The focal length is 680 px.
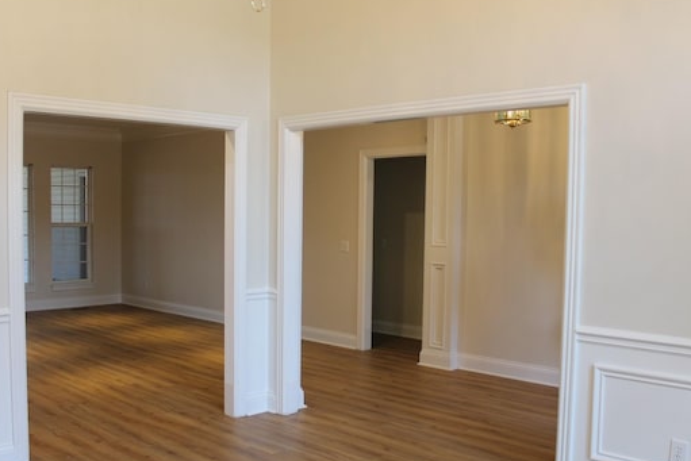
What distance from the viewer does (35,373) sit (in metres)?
6.10

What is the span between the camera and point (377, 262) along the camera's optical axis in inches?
341

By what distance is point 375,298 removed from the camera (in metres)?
8.66

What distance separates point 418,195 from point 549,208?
105 inches

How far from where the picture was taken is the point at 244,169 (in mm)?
4877

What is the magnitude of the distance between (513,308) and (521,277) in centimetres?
29

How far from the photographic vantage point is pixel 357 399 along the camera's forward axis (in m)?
5.40

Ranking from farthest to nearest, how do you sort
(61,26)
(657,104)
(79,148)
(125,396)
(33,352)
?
1. (79,148)
2. (33,352)
3. (125,396)
4. (61,26)
5. (657,104)

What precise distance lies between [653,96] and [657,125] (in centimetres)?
14

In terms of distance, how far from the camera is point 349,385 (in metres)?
5.82

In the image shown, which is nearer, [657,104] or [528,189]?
[657,104]

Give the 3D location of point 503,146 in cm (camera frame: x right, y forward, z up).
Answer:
(141, 610, 75)

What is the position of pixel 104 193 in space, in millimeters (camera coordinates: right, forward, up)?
(-3889, 10830, 589)

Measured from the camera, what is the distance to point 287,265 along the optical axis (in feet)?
16.3

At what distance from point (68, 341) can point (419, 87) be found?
18.1 feet

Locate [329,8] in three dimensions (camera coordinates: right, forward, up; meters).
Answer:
(-0.11, 4.69, 1.53)

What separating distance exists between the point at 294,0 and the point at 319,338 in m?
4.08

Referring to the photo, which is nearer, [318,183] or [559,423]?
[559,423]

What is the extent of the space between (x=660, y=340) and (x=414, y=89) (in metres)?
1.98

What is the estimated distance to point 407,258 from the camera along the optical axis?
8377 mm

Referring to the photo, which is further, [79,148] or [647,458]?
[79,148]

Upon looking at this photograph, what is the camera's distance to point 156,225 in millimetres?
10266

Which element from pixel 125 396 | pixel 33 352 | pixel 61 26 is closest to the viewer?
pixel 61 26
